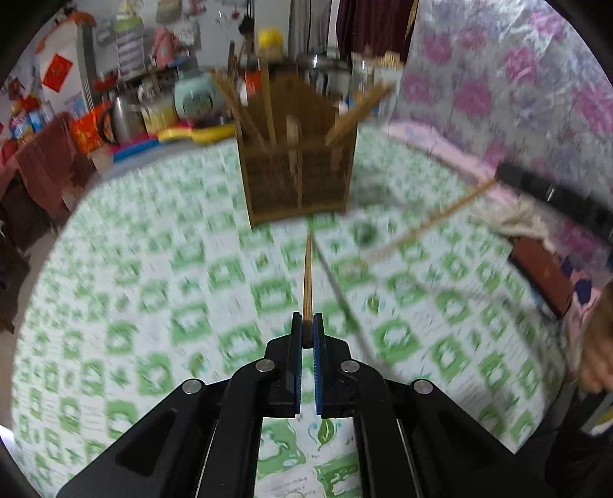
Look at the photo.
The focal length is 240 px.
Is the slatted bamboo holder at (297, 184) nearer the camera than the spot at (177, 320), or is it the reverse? Should be the spot at (177, 320).
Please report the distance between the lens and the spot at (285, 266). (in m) 0.272m or so.
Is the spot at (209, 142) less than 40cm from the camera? No.
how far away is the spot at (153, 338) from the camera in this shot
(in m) Close to 0.196m.
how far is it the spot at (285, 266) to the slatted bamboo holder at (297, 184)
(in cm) approx 10.6cm
